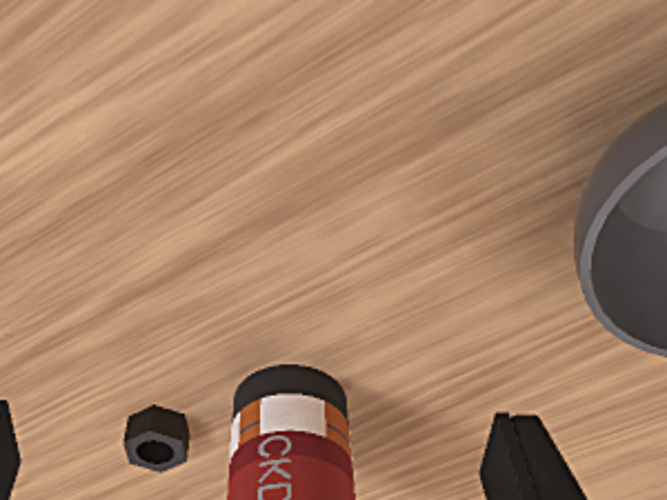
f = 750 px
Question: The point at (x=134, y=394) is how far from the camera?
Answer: That's 12.9 inches.

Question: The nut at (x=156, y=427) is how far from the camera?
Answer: That's 12.8 inches.

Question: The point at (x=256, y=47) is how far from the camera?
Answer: That's 8.8 inches.

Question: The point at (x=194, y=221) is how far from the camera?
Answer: That's 10.5 inches.

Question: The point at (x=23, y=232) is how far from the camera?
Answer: That's 10.5 inches.

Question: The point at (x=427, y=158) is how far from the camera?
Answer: That's 10.0 inches.

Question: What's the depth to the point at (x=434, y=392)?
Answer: Approximately 13.2 inches.

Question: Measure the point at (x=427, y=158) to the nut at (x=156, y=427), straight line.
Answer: They're about 6.6 inches apart.

